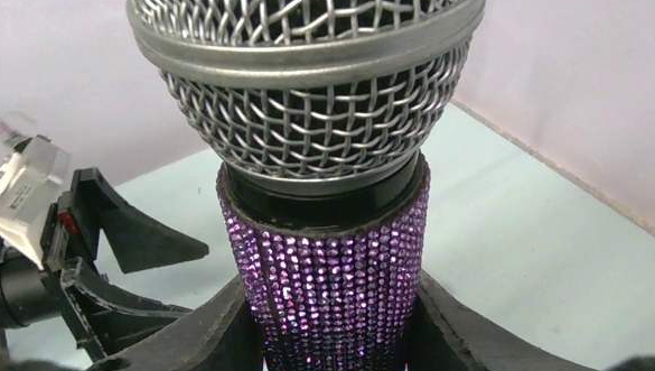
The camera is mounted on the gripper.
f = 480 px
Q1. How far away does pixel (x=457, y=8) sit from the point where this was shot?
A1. Approx. 6.1 centimeters.

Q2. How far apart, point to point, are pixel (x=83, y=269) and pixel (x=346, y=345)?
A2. Approx. 25.6 centimeters.

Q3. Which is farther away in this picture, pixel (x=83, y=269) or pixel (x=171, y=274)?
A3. Pixel (x=171, y=274).

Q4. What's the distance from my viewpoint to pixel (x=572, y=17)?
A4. Approx. 58.7 centimeters.

